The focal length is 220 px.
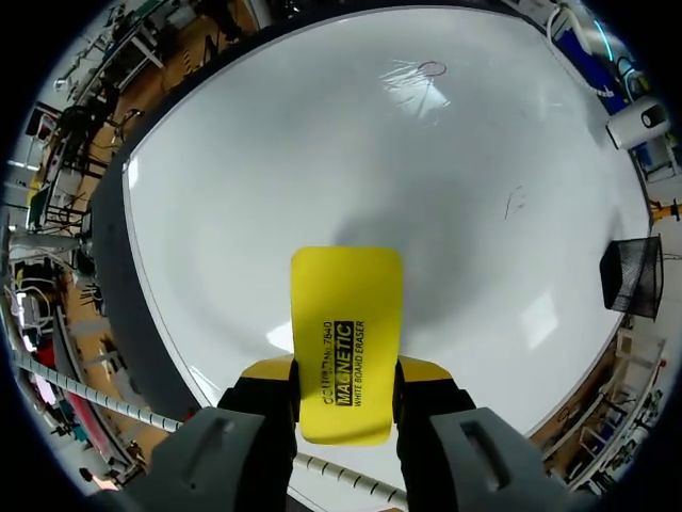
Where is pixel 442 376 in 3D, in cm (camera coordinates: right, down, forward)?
(4.0, 4.7, 7.8)

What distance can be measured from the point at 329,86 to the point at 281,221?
0.133 metres

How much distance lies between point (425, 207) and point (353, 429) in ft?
0.486

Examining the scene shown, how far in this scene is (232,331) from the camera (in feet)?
0.530

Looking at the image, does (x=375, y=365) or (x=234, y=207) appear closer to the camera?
(x=375, y=365)

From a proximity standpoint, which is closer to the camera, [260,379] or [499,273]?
[260,379]

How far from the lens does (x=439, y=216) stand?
0.502ft

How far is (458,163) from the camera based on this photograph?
0.499 ft

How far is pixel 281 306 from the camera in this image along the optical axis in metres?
0.159

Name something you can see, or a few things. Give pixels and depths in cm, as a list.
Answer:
- eraser (346,320): 8.8 cm

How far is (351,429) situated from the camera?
0.086 meters

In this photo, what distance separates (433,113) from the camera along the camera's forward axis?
0.154m

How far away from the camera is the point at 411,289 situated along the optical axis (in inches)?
6.05

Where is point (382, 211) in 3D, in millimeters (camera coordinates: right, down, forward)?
(25, -35, 156)

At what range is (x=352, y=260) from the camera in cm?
8.9

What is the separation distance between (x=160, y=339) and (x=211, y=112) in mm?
249
